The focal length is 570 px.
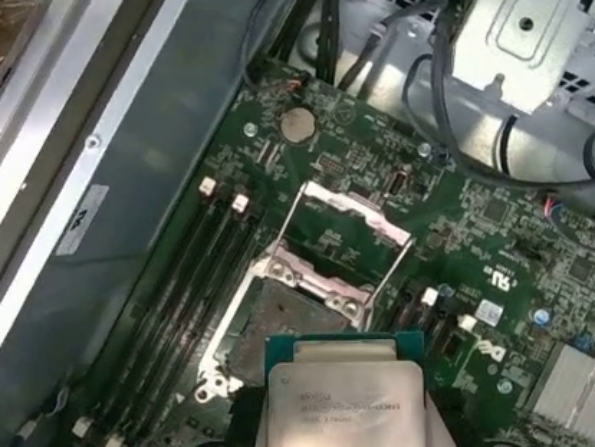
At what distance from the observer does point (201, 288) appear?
32.9 cm

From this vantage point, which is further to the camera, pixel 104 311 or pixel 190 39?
pixel 104 311

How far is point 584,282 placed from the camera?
32.0 centimetres

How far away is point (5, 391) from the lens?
244mm

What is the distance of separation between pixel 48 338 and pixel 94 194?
0.262 ft

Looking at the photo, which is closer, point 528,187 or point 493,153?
point 528,187

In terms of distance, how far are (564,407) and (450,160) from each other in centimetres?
14.8

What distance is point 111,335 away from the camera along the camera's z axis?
1.090ft

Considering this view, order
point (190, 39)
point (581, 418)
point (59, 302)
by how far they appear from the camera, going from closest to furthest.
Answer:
1. point (190, 39)
2. point (59, 302)
3. point (581, 418)

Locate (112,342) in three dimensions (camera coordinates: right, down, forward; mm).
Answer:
(-105, 68, 332)

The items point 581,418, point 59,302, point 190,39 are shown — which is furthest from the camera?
point 581,418

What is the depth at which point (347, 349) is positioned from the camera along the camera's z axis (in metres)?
0.16

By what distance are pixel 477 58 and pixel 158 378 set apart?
9.44 inches

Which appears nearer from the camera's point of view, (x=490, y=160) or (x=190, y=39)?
(x=190, y=39)

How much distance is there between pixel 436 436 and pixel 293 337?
4.6cm

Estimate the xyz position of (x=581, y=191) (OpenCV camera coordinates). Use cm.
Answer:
(16.7, -1.9, 32.9)

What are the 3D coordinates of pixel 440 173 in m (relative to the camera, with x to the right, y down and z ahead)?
(0.082, -0.029, 0.324)

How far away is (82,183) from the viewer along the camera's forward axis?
18.3 centimetres

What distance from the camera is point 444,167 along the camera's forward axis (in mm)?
324

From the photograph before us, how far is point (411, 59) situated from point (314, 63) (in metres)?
0.06

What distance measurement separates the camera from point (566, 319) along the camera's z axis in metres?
0.32

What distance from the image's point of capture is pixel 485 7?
0.796 feet

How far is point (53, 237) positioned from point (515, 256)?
0.24 m
